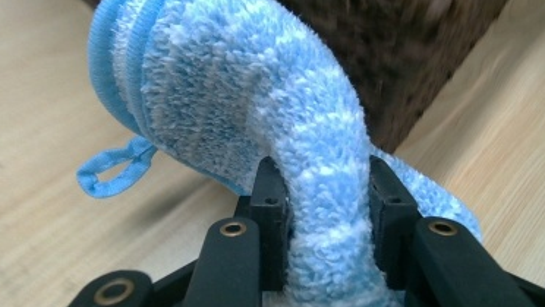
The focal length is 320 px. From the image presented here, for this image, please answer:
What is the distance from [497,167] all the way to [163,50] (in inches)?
8.04

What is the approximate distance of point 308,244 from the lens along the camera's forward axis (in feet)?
0.26

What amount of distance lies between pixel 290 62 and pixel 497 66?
0.768ft

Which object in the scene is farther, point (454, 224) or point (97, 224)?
point (97, 224)

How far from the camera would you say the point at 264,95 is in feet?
0.28

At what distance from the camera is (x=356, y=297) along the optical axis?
7.4 centimetres

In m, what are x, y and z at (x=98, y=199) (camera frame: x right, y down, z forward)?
(-0.098, 0.026, 0.184)

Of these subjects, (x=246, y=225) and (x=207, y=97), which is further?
(x=207, y=97)

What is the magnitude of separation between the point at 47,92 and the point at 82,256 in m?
0.12

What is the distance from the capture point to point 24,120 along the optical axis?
0.21m

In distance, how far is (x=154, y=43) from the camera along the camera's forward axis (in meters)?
0.09

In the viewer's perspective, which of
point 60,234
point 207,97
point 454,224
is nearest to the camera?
point 454,224

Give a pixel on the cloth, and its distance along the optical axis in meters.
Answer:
(255, 79), 0.086 meters

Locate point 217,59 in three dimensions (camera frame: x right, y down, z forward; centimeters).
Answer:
(-1.5, -2.5, 8.7)

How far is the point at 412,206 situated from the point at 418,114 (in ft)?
0.47

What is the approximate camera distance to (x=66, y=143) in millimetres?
203

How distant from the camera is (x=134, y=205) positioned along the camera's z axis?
18.2 centimetres

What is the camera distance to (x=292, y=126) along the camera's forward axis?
0.08 metres
